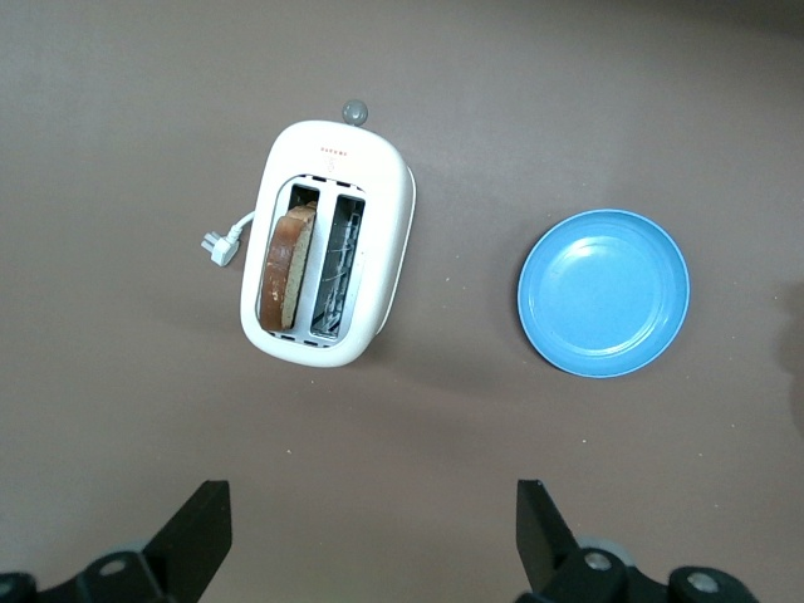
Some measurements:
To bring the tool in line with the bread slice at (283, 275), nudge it left.
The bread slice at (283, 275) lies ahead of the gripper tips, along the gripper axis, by 223 mm.
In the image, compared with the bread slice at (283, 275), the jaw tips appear lower.
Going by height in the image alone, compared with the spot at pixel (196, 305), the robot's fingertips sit lower.
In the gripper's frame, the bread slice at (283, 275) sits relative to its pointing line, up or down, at 67 mm up.
